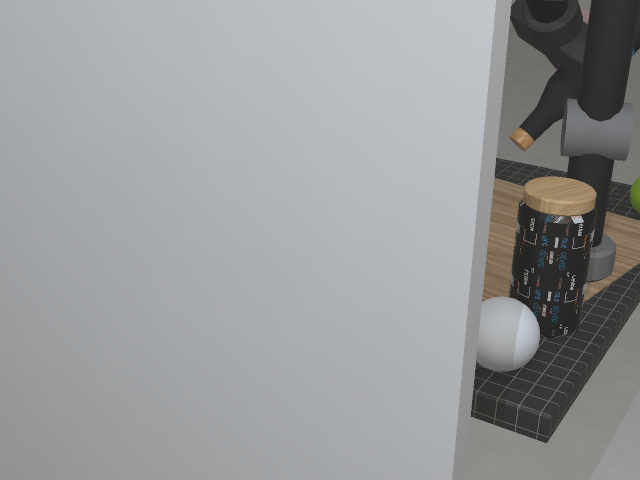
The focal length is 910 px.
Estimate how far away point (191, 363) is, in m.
0.62
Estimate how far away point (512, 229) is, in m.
1.10
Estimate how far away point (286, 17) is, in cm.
47.8
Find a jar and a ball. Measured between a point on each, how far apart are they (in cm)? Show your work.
Jar: at (553, 252), depth: about 82.4 cm
Ball: at (506, 334), depth: about 77.9 cm
Difference across the image: about 8.7 cm
Depth difference = 82.4 - 77.9 = 4.5 cm
Total distance = sqrt(difference across the image^2 + depth difference^2) = sqrt(8.7^2 + 4.5^2) = 9.8 cm
